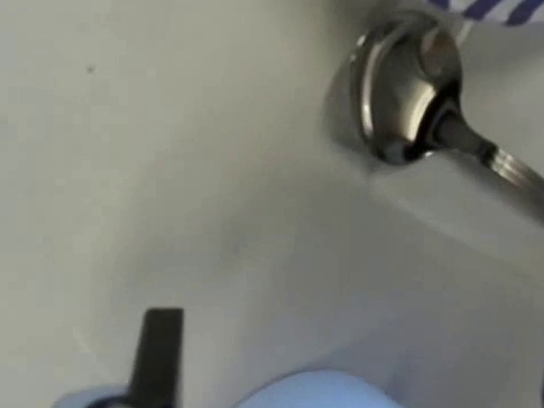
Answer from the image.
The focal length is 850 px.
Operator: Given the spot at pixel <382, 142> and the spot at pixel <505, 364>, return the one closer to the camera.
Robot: The spot at pixel <382, 142>.
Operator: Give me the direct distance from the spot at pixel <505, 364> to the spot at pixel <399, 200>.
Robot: 83 millimeters.
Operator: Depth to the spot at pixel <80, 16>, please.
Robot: 176 millimeters.
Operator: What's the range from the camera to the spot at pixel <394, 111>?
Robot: 220 millimeters.
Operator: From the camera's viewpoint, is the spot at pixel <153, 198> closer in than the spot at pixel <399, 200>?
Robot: Yep.
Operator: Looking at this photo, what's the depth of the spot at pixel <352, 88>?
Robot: 215 millimeters.
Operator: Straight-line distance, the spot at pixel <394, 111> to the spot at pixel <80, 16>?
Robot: 85 millimeters.
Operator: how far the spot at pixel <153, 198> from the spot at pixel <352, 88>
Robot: 58 millimeters.
